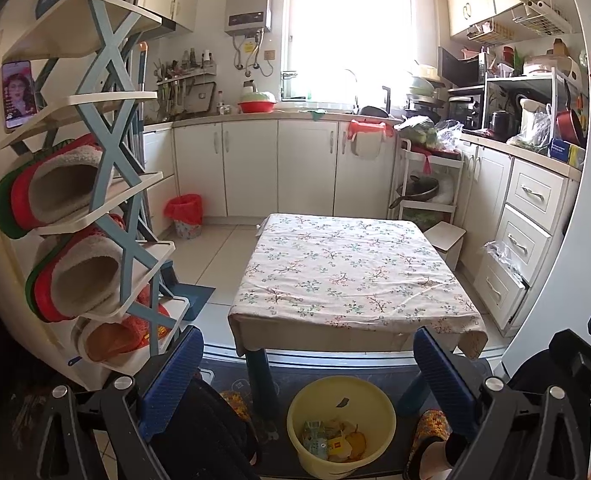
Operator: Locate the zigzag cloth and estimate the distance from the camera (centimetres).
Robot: I can't find the zigzag cloth in this picture.
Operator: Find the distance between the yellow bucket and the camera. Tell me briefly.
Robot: Looks like 55.4 cm.
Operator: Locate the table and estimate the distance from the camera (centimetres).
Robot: x=351, y=275, 57.3 cm
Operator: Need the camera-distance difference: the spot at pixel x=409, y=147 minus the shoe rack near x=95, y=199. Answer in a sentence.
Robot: The spot at pixel x=409, y=147 is 97.8 cm farther back.
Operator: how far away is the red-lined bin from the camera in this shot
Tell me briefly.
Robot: Maybe 159.5 cm.
